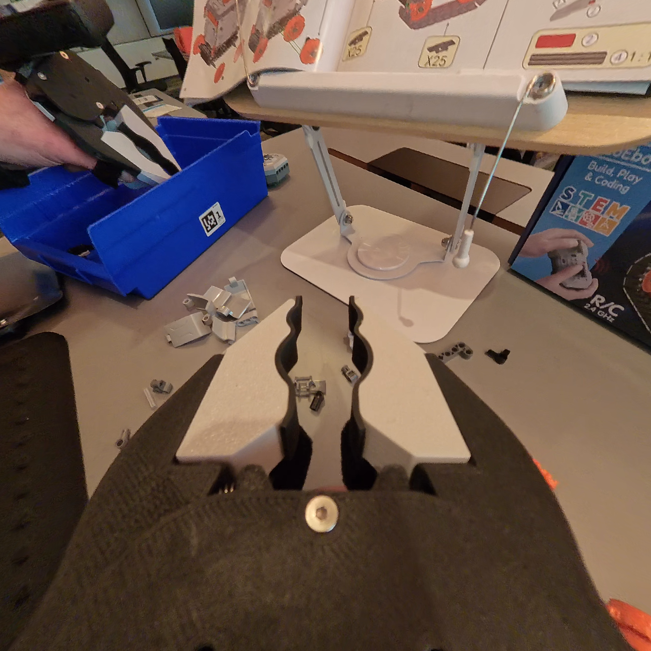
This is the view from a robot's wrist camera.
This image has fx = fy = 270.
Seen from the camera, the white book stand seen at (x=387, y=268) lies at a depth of 30.9 cm.
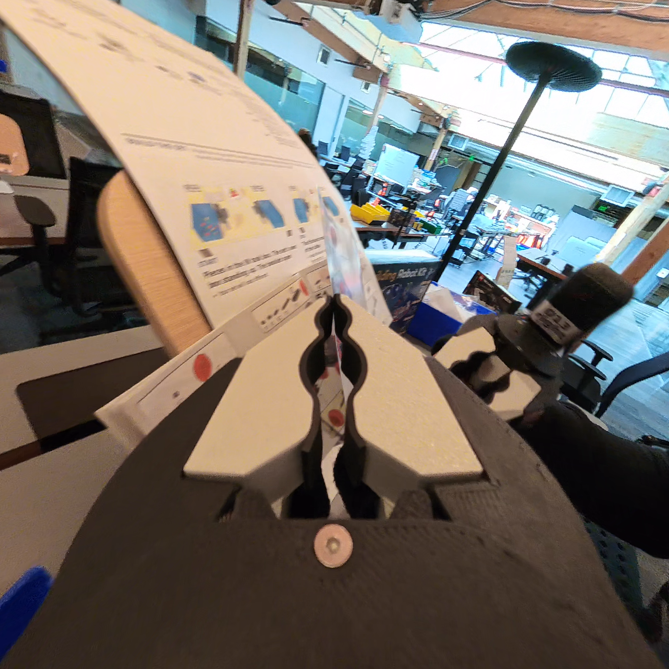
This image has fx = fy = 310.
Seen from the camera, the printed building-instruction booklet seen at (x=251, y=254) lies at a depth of 22.8 cm.
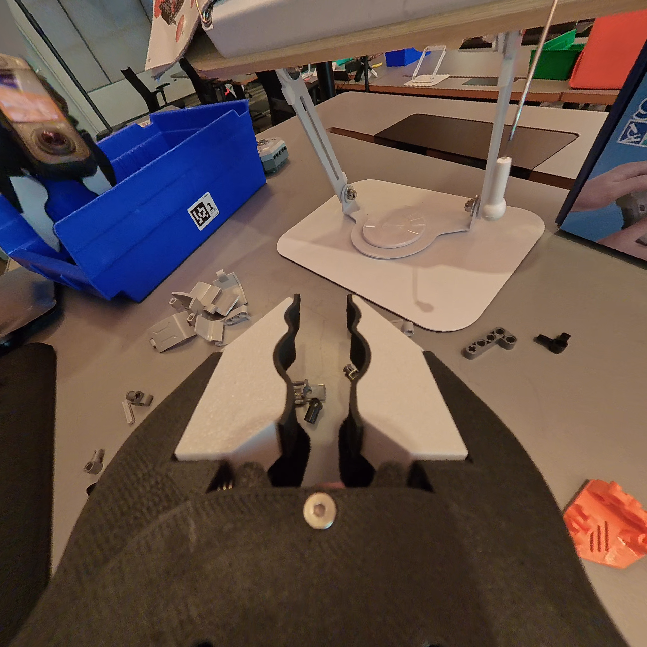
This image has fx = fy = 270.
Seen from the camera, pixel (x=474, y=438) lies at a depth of 6.7 cm.
